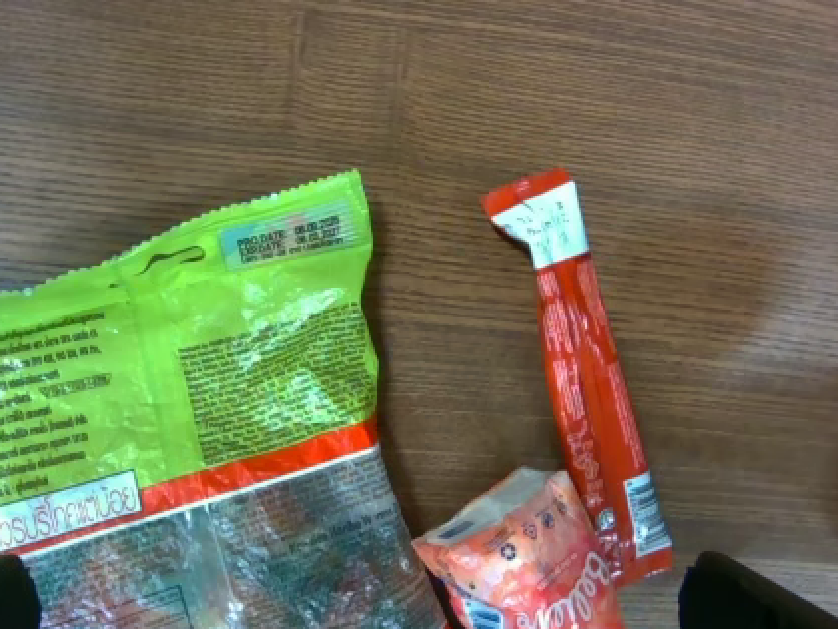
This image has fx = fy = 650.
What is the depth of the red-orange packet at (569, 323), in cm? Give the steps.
Actual span ≈ 15.2 cm
Opposite edges: (523, 178), (650, 574)
Span in the image = √((650 - 523)² + (574 - 178)²) = 416 px
Depth = focal length × actual span / span in the image = 650 × 15.2 / 416 = 23.8 cm
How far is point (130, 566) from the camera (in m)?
0.183
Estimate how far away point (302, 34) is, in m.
0.222
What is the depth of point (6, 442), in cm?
18.2
